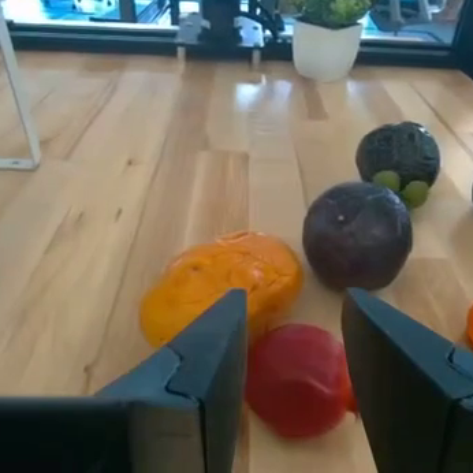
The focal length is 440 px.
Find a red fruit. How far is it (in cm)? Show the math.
Location: (293, 377)
Edge pixels: (287, 323), (306, 438)
Apparent size = sqrt((306 - 287)**2 + (438 - 323)**2) = 117 px
Real size ~ 4.7 cm
Depth = focal length * real size / apparent size = 440 * 4.7 / 117 = 17.7 cm
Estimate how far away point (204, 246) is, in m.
0.22
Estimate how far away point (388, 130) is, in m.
0.33
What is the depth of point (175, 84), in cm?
55.2
